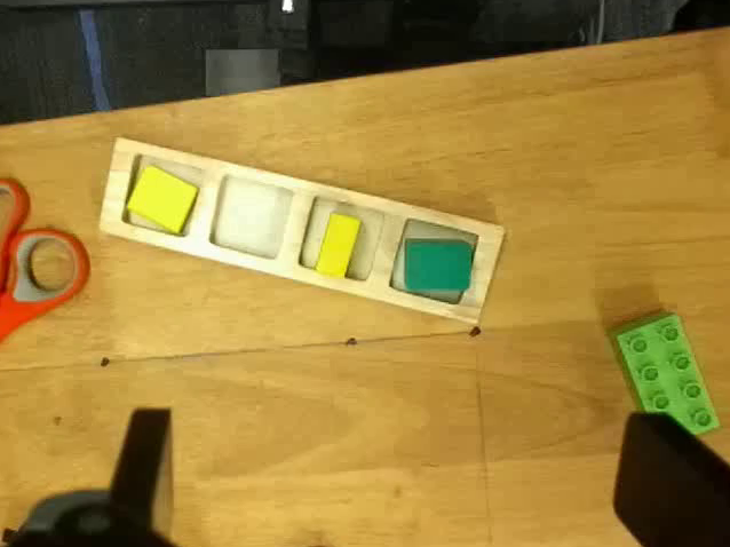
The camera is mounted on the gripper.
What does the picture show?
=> A wooden table seen from above, with a four-compartment tray holding two yellow blocks and a dark green one, orange-handled scissors to the left, a bright green toy brick to the right, and dark gripper fingers at the bottom.
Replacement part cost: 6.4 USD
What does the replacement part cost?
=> 6.4 USD
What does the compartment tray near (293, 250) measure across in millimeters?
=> 54 millimetres
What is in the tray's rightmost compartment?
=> a dark green block
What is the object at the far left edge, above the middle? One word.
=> scissors
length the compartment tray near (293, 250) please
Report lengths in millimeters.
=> 219 millimetres
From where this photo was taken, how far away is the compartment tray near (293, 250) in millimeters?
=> 464 millimetres
